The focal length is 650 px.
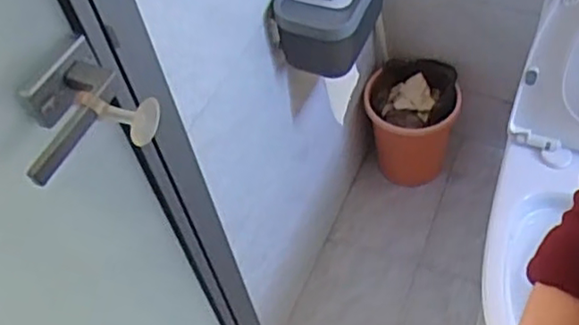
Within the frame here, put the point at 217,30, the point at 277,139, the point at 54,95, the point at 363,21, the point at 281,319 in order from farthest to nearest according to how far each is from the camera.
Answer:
the point at 281,319, the point at 277,139, the point at 363,21, the point at 217,30, the point at 54,95

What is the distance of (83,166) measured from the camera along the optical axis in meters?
1.272

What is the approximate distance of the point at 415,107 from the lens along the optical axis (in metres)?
1.554

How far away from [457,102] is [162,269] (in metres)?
0.714

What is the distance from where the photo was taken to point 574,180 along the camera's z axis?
1153mm

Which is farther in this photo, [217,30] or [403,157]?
[403,157]

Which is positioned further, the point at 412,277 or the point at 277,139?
the point at 412,277

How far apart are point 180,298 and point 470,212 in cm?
67.9

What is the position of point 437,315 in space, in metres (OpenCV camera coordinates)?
(0.328, 0.340, 1.420)

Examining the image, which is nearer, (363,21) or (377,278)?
(363,21)

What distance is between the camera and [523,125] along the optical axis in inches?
44.95

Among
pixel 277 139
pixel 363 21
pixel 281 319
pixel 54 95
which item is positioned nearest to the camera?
pixel 54 95

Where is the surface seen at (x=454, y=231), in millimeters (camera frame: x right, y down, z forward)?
(391, 166, 1507)

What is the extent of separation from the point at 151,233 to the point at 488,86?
0.851m

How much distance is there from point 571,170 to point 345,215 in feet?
1.830

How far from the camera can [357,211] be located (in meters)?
1.537

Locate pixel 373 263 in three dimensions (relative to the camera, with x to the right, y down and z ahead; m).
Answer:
(0.203, 0.244, 1.563)

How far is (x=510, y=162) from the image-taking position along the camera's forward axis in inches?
46.14

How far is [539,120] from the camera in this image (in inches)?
44.36

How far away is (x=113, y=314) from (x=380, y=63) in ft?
2.521

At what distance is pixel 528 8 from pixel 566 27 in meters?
0.443

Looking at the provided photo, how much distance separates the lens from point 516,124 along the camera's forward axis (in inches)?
44.96

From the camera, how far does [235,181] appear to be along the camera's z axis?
100.9 cm
